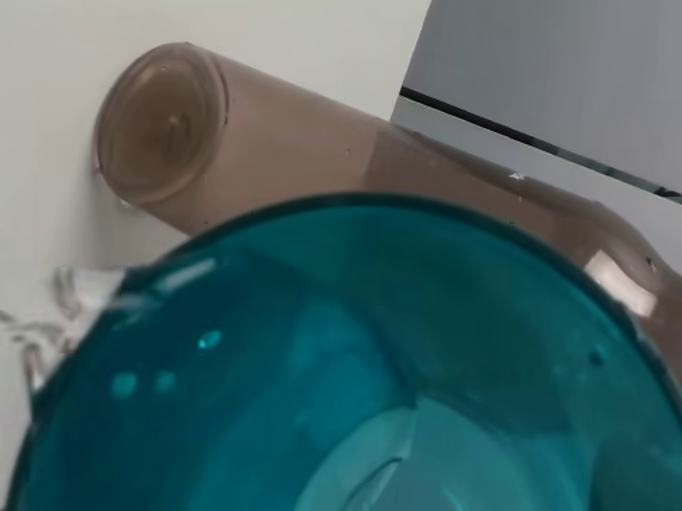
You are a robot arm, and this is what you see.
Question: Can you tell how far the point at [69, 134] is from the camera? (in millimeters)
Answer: 268 millimeters

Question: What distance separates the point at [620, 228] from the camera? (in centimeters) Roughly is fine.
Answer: 22 centimeters

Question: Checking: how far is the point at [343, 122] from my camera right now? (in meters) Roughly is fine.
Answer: 0.25 meters

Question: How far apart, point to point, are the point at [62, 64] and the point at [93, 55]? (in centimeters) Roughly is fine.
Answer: 1 centimeter

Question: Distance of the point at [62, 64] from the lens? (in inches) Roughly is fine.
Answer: 10 inches

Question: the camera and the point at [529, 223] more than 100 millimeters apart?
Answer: yes

